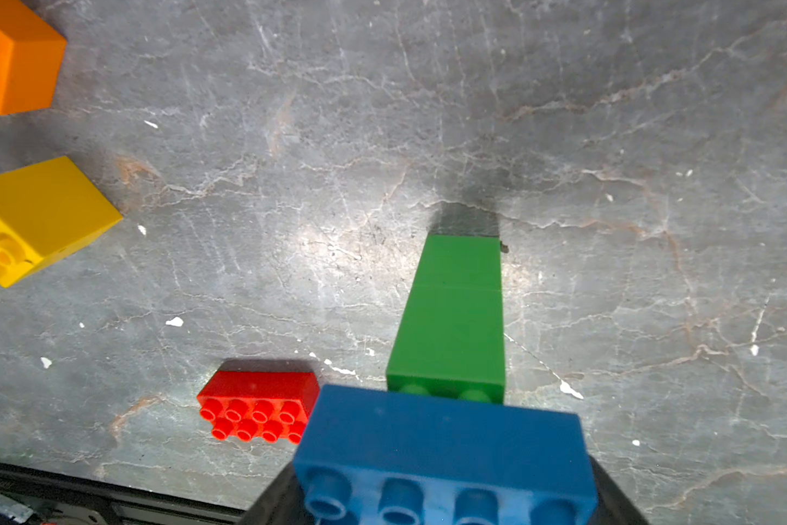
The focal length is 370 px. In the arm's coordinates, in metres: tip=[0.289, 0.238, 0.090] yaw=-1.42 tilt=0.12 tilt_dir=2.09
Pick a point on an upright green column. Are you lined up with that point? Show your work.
Upright green column: pixel (452, 327)
Spot straight below the gripper: (444, 476)
Error right in the picture ≈ -0.001 m
Error up in the picture ≈ 0.022 m
Picture right, in the arm's axes = (cos(yaw), sin(yaw)) = (cos(-1.42), sin(-1.42)) = (0.150, -0.989)
Picture up, in the arm's axes = (-sin(yaw), cos(yaw)) = (0.989, 0.150)
Move = error right · picture right + error up · picture up = -0.001 · (0.150, -0.989) + 0.022 · (0.989, 0.150) = (0.022, 0.004) m
New position = tip + move = (0.289, 0.238) + (0.022, 0.004) = (0.311, 0.242) m
Distance to move = √(0.022² + 0.004²) = 0.022 m
Lined up (within 0.02 m)? 0.022 ≥ 0.02, so no
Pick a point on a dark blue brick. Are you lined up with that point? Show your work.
Dark blue brick: pixel (438, 439)
Spot straight below the gripper: (444, 476)
Error right in the picture ≈ -0.001 m
Error up in the picture ≈ 0.019 m
Picture right, in the arm's axes = (cos(yaw), sin(yaw)) = (cos(-1.42), sin(-1.42)) = (0.150, -0.989)
Picture up, in the arm's axes = (-sin(yaw), cos(yaw)) = (0.989, 0.150)
Move = error right · picture right + error up · picture up = -0.001 · (0.150, -0.989) + 0.019 · (0.989, 0.150) = (0.019, 0.004) m
New position = tip + move = (0.289, 0.238) + (0.019, 0.004) = (0.308, 0.242) m
Distance to move = √(0.019² + 0.004²) = 0.019 m
Lined up (within 0.02 m)? 0.019 < 0.02, so yes
